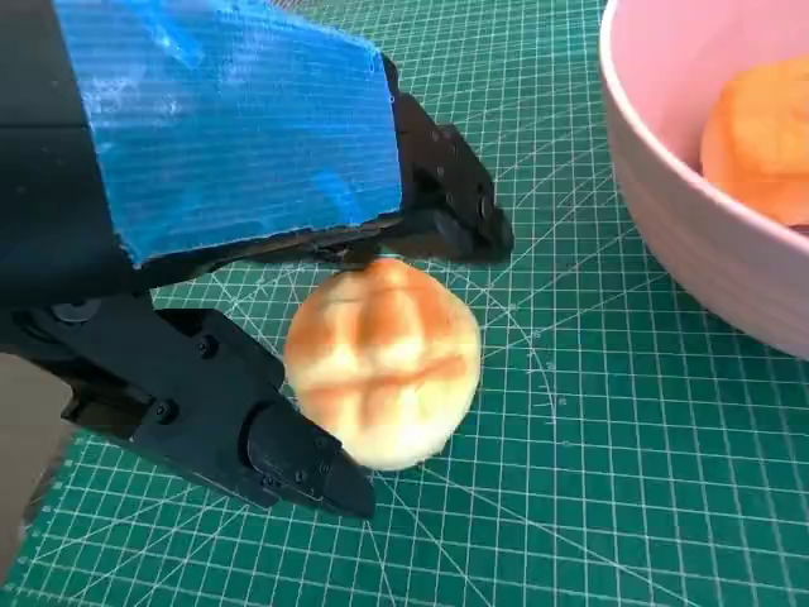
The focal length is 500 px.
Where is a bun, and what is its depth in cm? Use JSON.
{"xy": [383, 359], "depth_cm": 16.6}
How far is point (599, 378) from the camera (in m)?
0.193
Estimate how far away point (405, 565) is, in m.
0.171
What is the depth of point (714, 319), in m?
0.196
